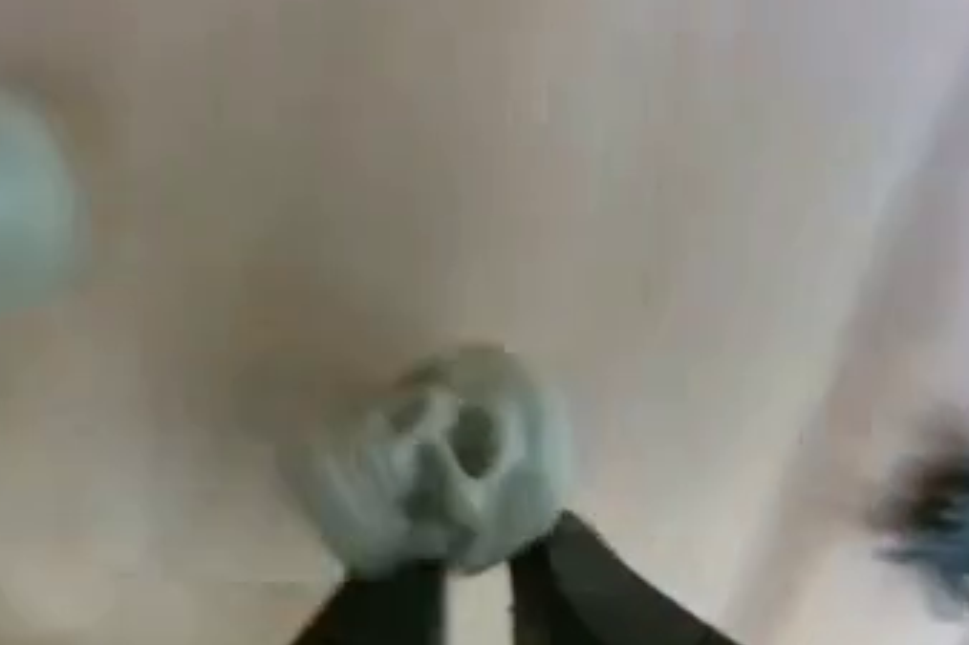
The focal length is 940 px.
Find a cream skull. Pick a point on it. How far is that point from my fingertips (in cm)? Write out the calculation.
Where the fingertips would meet: at (495, 562), depth ≈ 10.9 cm
Cream skull: at (437, 457), depth ≈ 10.0 cm
Forward = object depth − fingertip depth = 10.0 − 10.9 = -0.9 cm
Right of the fingertips ≈ -0.7 cm
Down from the fingertips ≈ -1.3 cm
Total distance = √(forward² + right² + down²) = √((-0.9)² + (-0.7)² + (-1.3)²) = 1.7 cm
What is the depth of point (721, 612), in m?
0.132
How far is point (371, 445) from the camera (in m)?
0.102
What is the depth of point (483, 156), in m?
0.098
